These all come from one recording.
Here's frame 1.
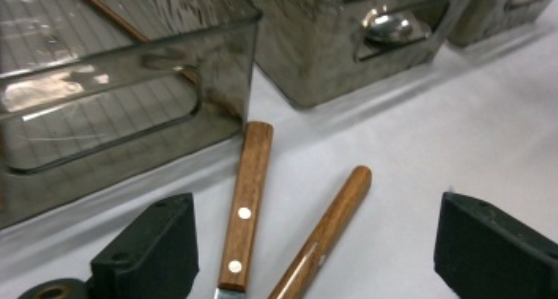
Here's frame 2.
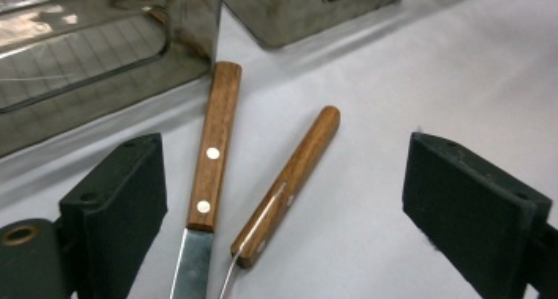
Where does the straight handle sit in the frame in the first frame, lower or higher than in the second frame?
lower
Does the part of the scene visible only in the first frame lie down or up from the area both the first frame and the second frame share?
up
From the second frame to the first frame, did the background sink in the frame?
yes
